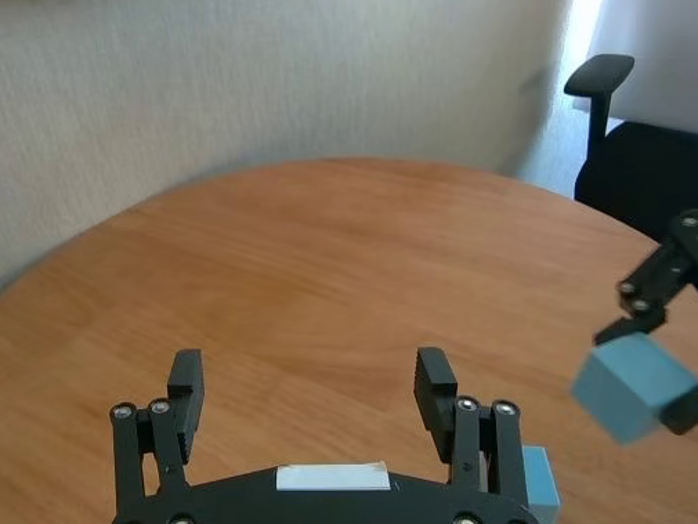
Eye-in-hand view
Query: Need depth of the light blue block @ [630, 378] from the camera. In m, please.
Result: 0.220
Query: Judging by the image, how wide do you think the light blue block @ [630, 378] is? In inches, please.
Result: 1.6
